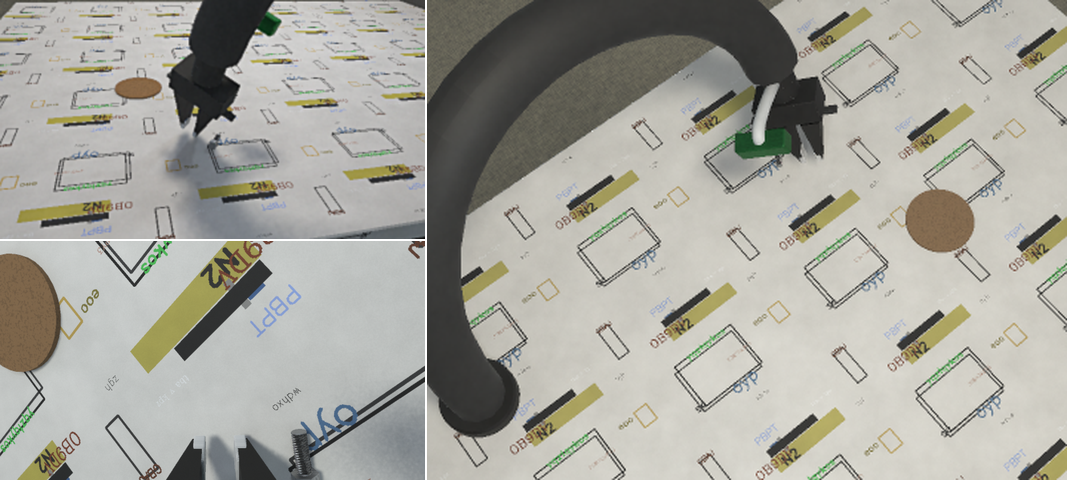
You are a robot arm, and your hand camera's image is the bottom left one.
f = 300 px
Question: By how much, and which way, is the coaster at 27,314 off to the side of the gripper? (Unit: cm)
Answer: Left: 13.7 cm

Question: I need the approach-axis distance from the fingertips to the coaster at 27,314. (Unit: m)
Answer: 0.072 m

